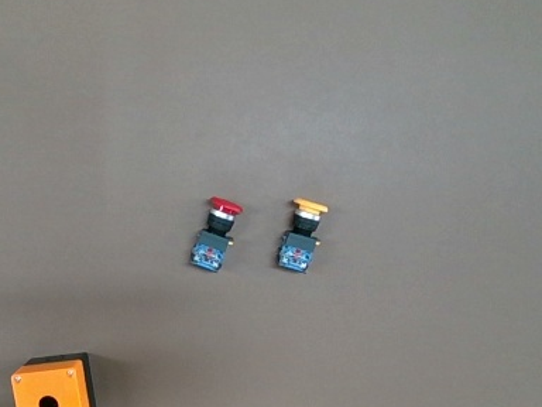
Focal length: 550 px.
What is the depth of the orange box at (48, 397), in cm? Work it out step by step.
Actual size ≈ 8.1 cm
Edge pixels: (16, 402), (92, 392)
Size in the image = sqrt((92 - 16)^2 + (402 - 392)^2) = 77 px
Distance from the camera = focal length * actual size / size in the image = 550 * 8.1 / 77 = 57.9 cm
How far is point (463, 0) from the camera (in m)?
0.584
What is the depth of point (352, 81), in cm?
59.8
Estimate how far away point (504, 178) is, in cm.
61.2
